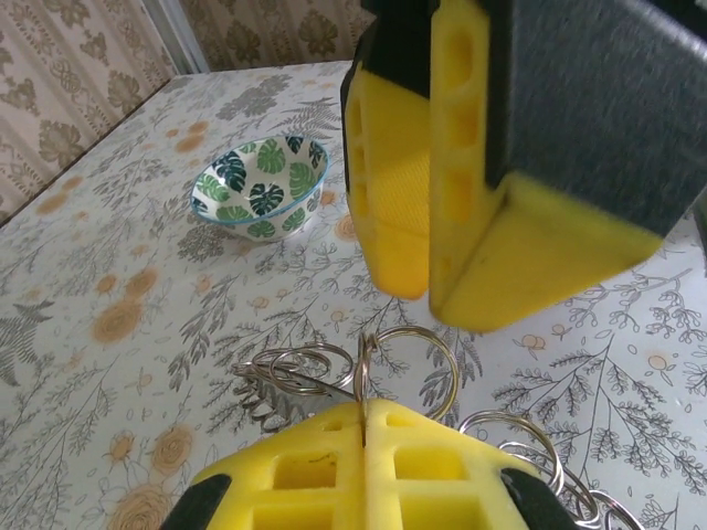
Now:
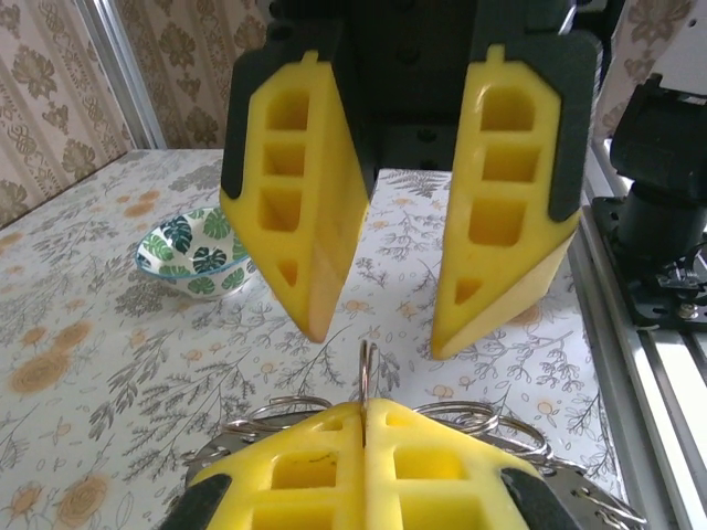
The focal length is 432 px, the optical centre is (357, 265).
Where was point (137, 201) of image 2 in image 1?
[186, 134]
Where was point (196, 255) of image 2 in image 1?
[252, 193]
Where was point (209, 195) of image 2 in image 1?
[258, 123]
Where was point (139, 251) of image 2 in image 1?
[194, 193]
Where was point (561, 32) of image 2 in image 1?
moved
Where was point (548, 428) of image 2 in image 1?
[662, 387]
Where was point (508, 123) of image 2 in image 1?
moved
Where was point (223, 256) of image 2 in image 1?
[280, 192]
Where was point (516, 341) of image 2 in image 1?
[619, 282]
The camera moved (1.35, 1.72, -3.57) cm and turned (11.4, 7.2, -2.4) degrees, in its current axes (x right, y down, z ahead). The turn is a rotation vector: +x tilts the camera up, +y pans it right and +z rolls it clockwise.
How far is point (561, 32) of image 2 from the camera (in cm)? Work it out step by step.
Match in image 1: it moved, so can't triangulate
Depth ≈ 9.1 cm
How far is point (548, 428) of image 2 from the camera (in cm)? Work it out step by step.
Match in image 1: (662, 387)
Lens distortion: small
With the camera's turn undone = (662, 387) rotated by (-11.4, -7.2, 2.4) degrees = (600, 485)
Shift in y = 485 - 428 = 57 px
Pixels from centre = 485 - 265 = 220 px
Depth = (focal length * move down - pixels from centre * move ahead) / shift = (432 * 1.72 - 220 * (-3.57)) / 57 = (743.04 - (-785.4)) / 57 = 1528.44 / 57 = 26.8 cm
